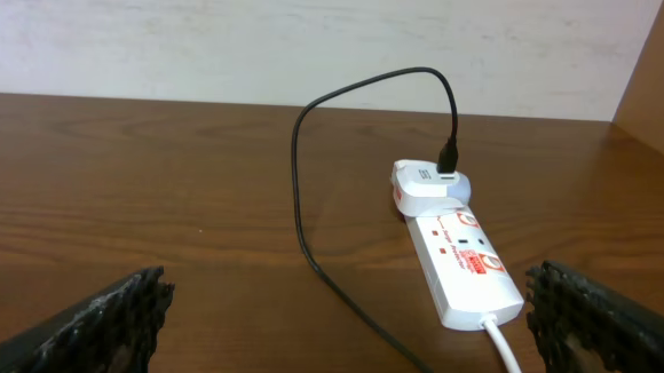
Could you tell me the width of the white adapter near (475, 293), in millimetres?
60
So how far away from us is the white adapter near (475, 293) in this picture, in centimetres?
27.2
